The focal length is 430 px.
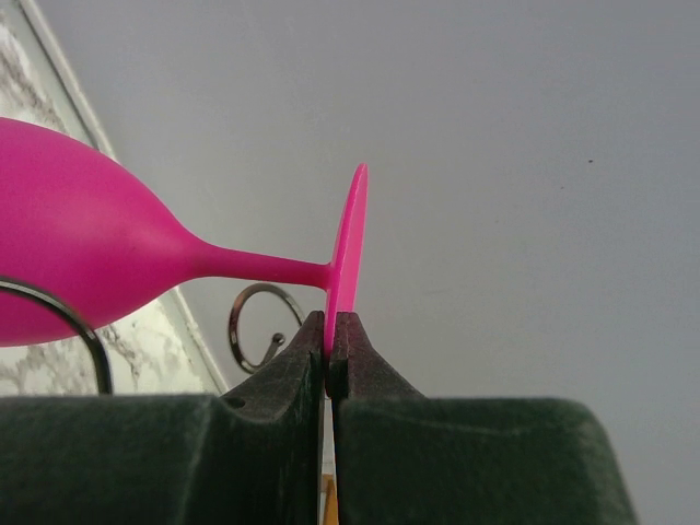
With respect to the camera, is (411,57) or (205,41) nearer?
(411,57)

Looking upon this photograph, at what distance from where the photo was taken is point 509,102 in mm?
372

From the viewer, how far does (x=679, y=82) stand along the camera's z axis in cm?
32.9

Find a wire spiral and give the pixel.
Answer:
(264,319)

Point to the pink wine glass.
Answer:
[77, 242]

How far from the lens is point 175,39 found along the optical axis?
44.7cm

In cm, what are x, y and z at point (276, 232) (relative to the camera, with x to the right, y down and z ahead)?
(-8.8, -3.7, 49.8)

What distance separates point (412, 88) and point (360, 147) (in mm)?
75

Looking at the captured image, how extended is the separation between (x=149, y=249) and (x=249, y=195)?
36.9cm

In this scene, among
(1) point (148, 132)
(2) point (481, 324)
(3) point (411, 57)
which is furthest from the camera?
(1) point (148, 132)

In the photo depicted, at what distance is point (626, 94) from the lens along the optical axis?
13.47 inches

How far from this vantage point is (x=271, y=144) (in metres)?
0.459

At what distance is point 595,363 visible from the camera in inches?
17.15

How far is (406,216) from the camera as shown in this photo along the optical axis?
0.442m

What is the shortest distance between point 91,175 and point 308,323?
0.081m

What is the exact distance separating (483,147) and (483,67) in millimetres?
67

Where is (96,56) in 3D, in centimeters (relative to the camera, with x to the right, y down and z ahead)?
(-28.9, -23.6, 48.2)

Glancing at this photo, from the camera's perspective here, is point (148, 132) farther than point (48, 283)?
Yes

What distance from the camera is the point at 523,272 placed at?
42.5cm
